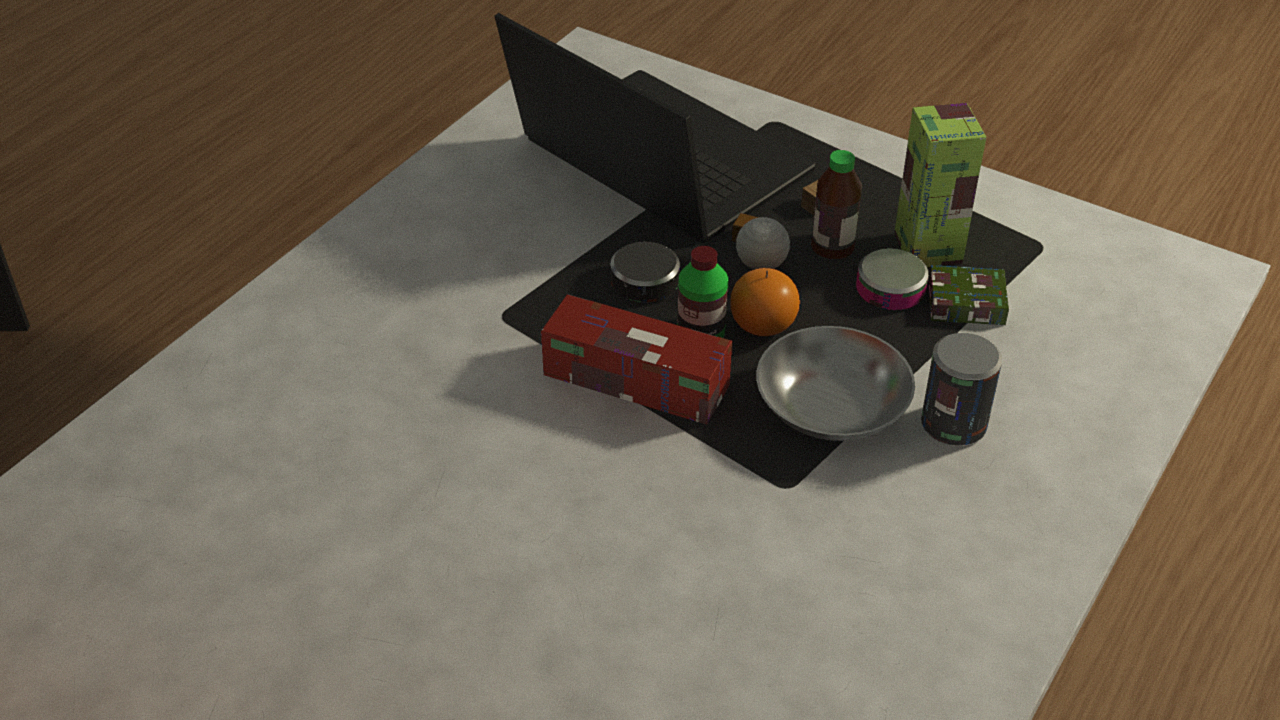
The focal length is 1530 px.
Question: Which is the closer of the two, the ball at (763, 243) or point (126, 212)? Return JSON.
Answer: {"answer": "ball at (763, 243)"}

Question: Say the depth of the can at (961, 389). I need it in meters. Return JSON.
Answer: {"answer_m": 1.64}

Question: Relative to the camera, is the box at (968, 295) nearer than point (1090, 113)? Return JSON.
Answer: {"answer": true}

